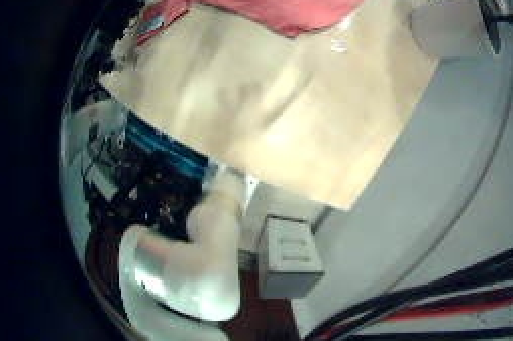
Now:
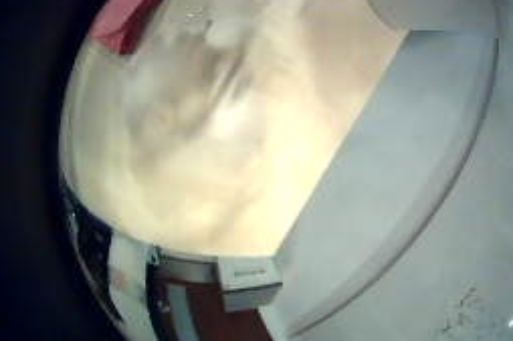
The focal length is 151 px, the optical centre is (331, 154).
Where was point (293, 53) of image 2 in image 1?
[384, 74]
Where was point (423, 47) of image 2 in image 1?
[456, 66]
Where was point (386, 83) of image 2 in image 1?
[428, 97]
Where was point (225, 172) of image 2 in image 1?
[344, 132]
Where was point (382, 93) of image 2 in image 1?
[425, 106]
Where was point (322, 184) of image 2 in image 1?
[373, 182]
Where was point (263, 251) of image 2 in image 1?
[343, 203]
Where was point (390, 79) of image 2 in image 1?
[432, 94]
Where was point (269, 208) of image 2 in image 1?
[359, 164]
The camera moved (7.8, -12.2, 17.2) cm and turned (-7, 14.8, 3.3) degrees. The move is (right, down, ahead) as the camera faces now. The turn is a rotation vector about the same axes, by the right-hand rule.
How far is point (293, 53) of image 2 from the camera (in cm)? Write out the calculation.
Match in image 1: (384, 74)
Lens distortion: too large to triangulate
Depth by eye ~ 16.3 cm
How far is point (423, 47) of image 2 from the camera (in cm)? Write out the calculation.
Match in image 1: (456, 66)
Lens distortion: too large to triangulate
Depth by eye ~ 63.6 cm
